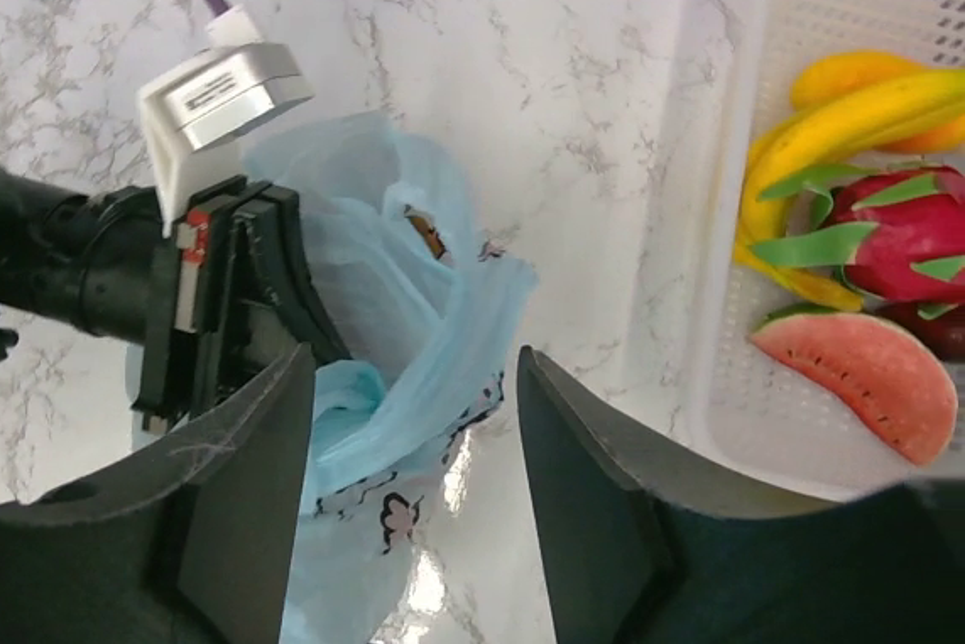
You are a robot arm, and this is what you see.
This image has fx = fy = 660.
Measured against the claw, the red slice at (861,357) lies right.
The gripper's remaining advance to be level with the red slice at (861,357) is 6.5 inches.
